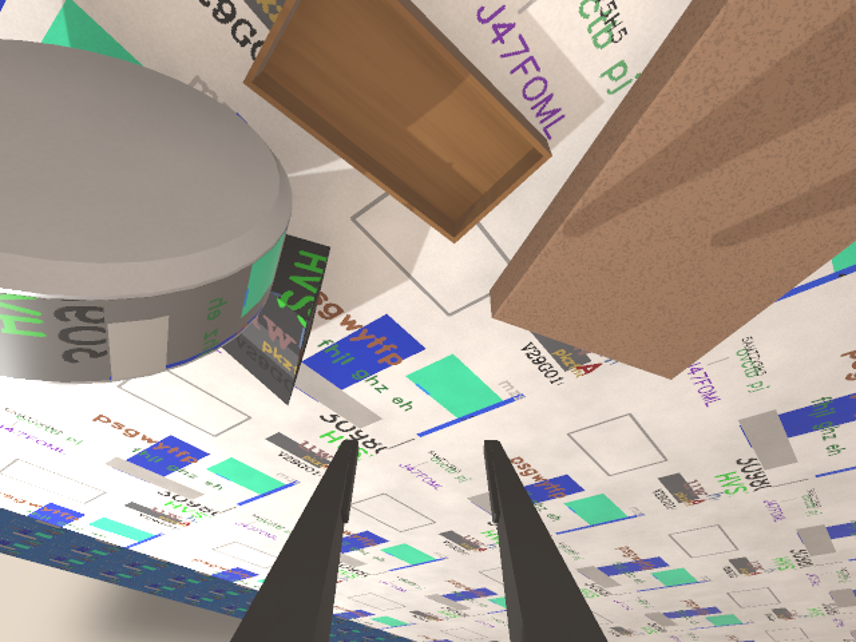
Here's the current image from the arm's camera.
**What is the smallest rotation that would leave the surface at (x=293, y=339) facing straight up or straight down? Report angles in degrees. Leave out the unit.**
31

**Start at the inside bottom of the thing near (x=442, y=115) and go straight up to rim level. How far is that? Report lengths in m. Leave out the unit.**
0.009

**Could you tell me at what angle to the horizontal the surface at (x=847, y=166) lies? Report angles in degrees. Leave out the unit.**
0

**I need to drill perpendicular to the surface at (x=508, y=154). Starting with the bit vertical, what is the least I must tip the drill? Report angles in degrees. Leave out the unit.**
0

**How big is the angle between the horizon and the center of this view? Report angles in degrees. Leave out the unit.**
45

